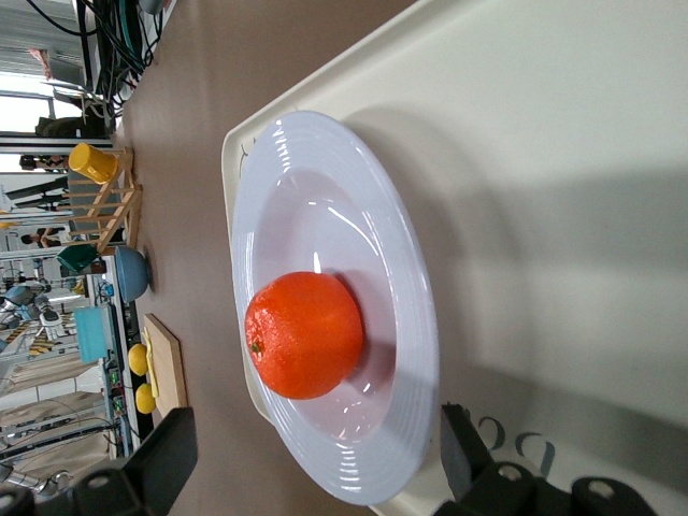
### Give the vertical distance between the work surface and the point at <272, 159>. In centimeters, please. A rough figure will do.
approximately 4 centimetres

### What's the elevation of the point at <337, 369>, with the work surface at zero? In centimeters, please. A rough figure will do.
approximately 3 centimetres

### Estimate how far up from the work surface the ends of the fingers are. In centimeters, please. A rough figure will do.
approximately 8 centimetres

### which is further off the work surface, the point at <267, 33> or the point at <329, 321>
the point at <329, 321>

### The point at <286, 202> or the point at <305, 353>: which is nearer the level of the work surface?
the point at <286, 202>

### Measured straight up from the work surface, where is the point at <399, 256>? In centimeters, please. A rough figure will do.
approximately 4 centimetres

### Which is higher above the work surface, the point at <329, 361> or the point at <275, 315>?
the point at <275, 315>

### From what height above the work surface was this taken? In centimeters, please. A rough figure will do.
approximately 15 centimetres

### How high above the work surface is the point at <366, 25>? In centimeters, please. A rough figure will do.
approximately 0 centimetres

